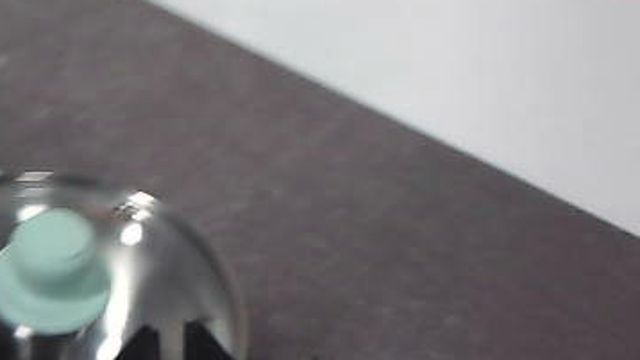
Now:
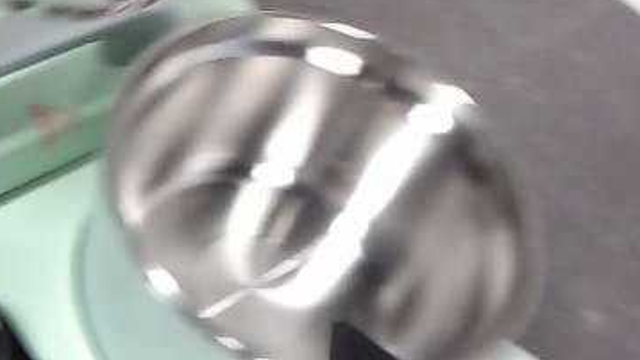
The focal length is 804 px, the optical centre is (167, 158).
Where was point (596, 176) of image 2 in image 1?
[361, 258]
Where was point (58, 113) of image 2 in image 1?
out of view
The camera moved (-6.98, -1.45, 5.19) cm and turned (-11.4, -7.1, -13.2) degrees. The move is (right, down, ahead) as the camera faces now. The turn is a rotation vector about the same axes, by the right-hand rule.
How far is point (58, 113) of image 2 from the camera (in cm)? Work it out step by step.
Same point in image 1: out of view, so can't triangulate
Depth ~ 34.1 cm
